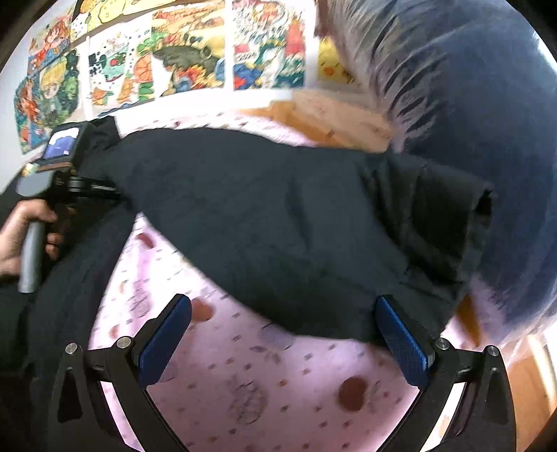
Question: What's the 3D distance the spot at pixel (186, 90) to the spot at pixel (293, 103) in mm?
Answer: 352

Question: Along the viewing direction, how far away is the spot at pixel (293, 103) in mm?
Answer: 608

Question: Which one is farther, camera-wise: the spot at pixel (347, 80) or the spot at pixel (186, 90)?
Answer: spot at pixel (347, 80)

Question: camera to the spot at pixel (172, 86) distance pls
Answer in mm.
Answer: 538

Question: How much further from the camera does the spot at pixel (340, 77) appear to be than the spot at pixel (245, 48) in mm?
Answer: 118

